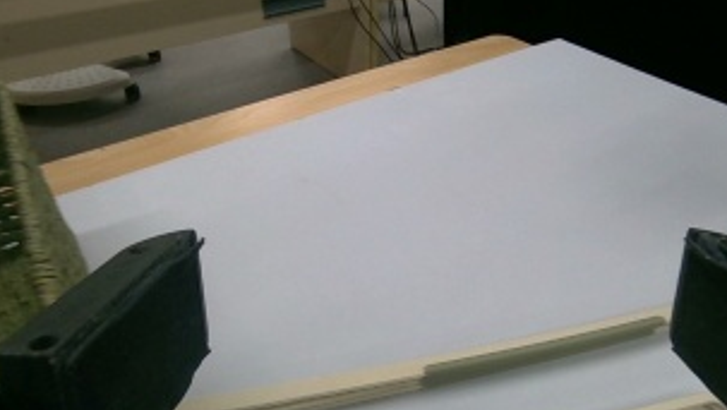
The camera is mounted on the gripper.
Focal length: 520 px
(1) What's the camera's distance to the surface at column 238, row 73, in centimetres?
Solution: 204.7 centimetres.
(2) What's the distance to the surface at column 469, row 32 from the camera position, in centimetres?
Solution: 148.2 centimetres.
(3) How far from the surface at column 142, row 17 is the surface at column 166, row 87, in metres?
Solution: 0.601 metres.
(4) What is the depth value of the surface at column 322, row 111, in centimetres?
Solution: 54.0 centimetres.
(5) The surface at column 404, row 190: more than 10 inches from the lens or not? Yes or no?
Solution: Yes.
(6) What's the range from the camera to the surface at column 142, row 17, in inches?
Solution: 54.0 inches.
